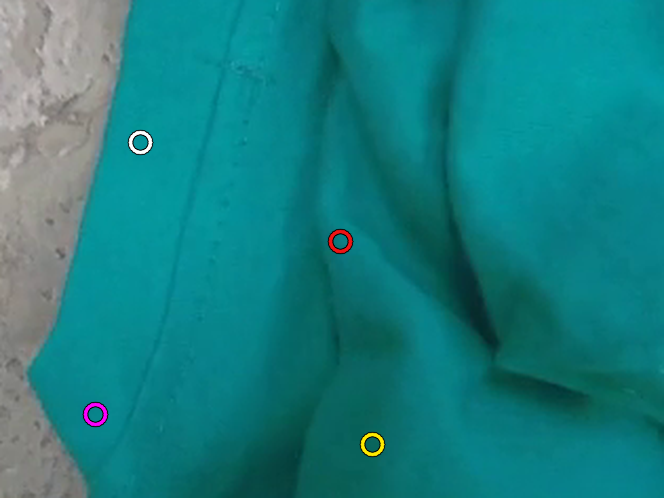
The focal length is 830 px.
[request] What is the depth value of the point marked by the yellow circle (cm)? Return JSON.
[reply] {"result_cm": 12.0}
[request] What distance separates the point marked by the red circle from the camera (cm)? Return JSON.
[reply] {"result_cm": 12.4}
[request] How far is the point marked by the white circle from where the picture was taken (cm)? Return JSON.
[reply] {"result_cm": 11.9}
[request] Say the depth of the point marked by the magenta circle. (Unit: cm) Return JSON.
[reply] {"result_cm": 11.9}
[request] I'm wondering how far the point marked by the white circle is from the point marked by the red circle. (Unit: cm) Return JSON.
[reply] {"result_cm": 3.3}
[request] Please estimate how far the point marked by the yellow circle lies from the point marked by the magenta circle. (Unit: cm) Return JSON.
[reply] {"result_cm": 4.1}
